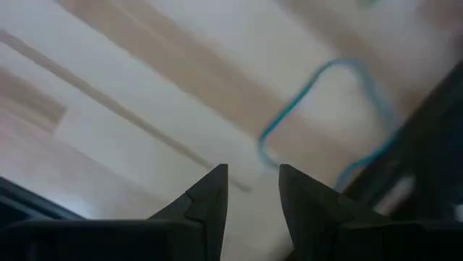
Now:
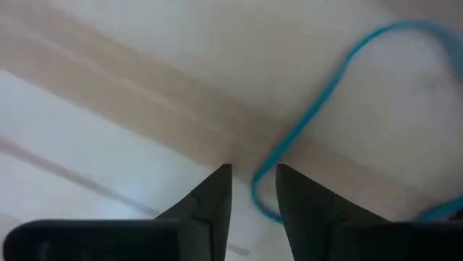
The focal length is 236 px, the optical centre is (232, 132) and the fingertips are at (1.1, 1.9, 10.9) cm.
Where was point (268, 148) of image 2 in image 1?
[271, 115]
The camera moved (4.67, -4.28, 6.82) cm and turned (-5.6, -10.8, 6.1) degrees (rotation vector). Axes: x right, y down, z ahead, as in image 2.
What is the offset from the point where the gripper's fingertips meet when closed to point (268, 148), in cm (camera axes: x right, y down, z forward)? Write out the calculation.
In image 1: (271, 115)
Lens distortion: small
Corrected for the turn = (271, 115) rotated by (5.6, 10.8, -6.1) degrees = (316, 83)
Disparity in y = 83 − 148 = -65 px
Pixels from centre = 83 − 132 = -49 px
Depth = (focal length × move down − pixels from centre × move ahead) ÷ disparity = (236 × (-4.28) − (-49) × 6.82) ÷ (-65) = (-1010.08 − (-334.18)) ÷ (-65) = -675.9 ÷ (-65) = 10.4 cm
Right of the camera = (x − centre x) × depth ÷ focal length = (268 − 232) × 10.4 ÷ 236 = 1.6 cm
Down from the camera = (y − centre y) × depth ÷ focal length = (148 − 132) × 10.4 ÷ 236 = 0.7 cm
Offset = (right, down, depth) − fingertips = (1.6, 0.7, 10.4) − (1.1, 1.9, 10.9) = (0.5, -1.2, -0.5) cm
Is that point where the fingertips would close? maybe
